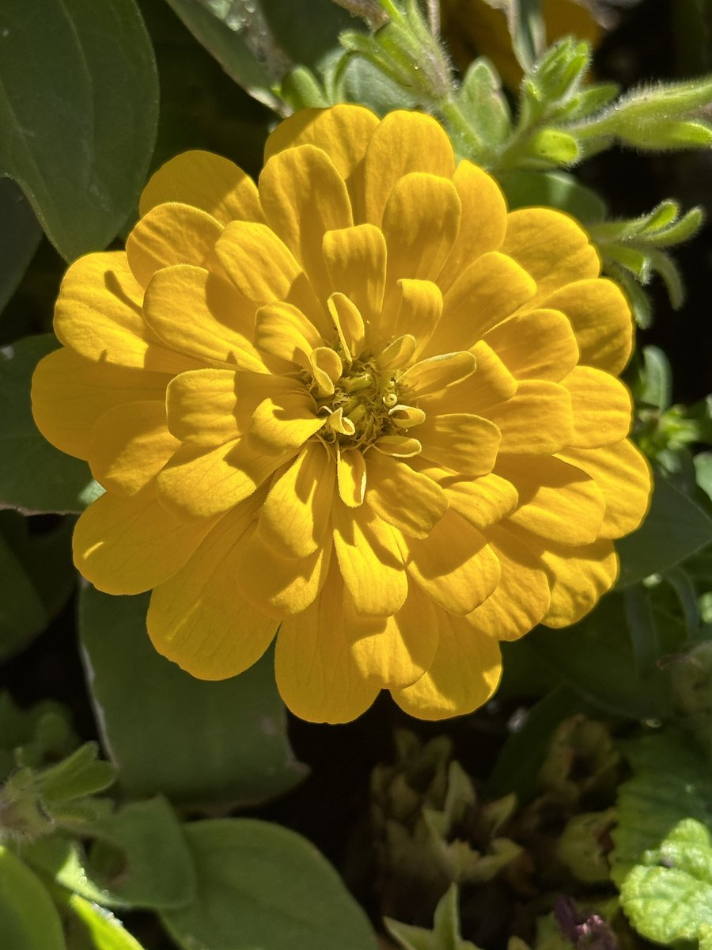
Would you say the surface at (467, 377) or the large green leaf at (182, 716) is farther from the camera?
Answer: the large green leaf at (182, 716)
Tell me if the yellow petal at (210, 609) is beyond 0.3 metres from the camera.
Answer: no
